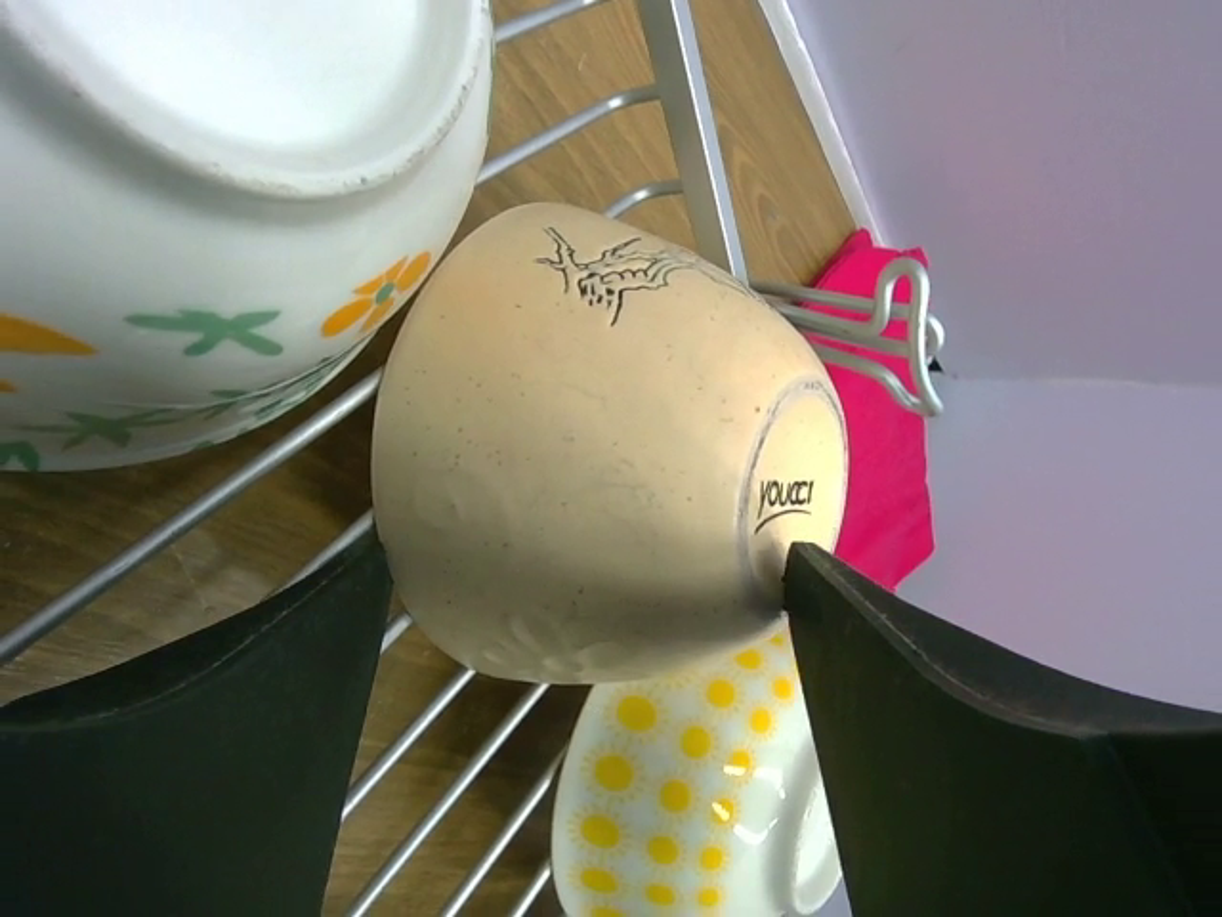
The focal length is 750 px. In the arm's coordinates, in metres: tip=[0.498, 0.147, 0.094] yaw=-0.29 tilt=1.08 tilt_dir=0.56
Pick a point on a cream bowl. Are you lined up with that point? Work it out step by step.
Cream bowl: pixel (571, 449)
Spot straight below the gripper: (585, 561)
Error right in the picture ≈ -0.013 m
Error up in the picture ≈ 0.024 m
Picture right, in the arm's axes = (cos(yaw), sin(yaw)) = (cos(-0.29), sin(-0.29)) = (0.958, -0.286)
Picture up, in the arm's axes = (-sin(yaw), cos(yaw)) = (0.286, 0.958)
Move = error right * picture right + error up * picture up = -0.013 * (0.958, -0.286) + 0.024 * (0.286, 0.958) = (-0.006, 0.027) m
Target = tip + move = (0.498, 0.147) + (-0.006, 0.027) = (0.492, 0.174) m
Length of the move = sqrt((-0.006)^2 + 0.027^2) = 0.028 m
Lined up (within 0.02 m)? 0.028 >= 0.02, so no
